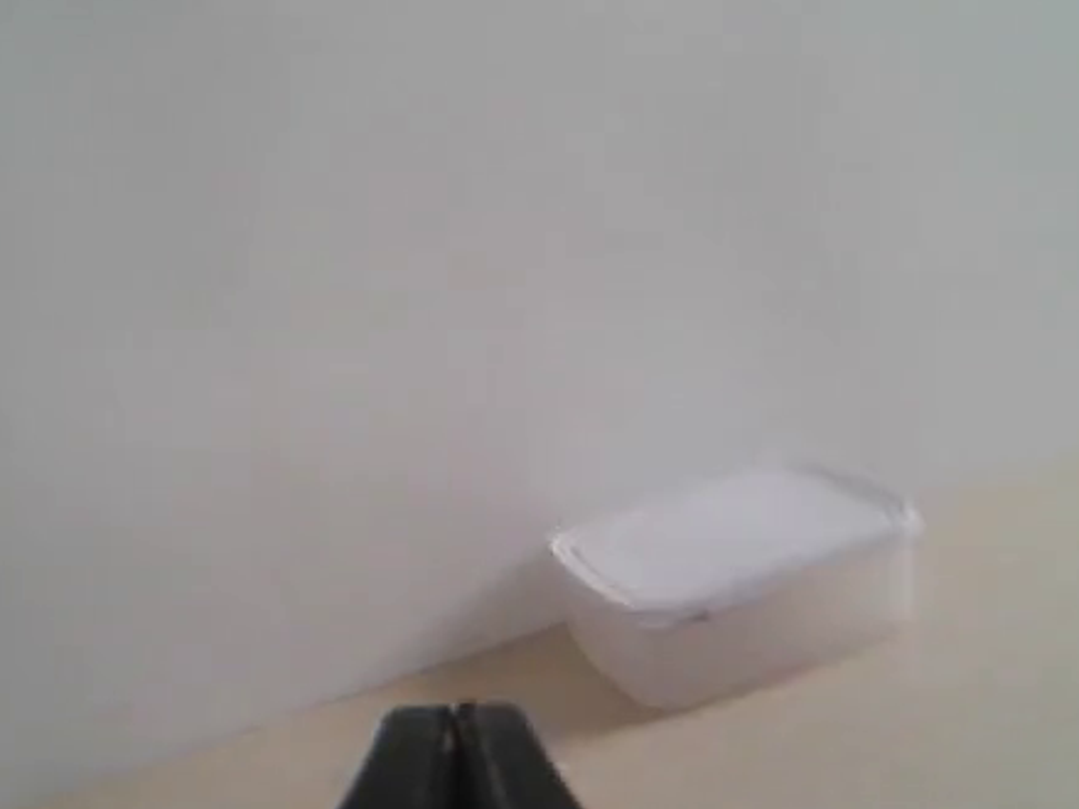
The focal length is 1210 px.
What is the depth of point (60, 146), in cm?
58.7
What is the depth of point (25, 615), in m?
0.657
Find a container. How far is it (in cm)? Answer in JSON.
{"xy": [741, 581], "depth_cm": 62.7}
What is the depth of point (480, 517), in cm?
72.1
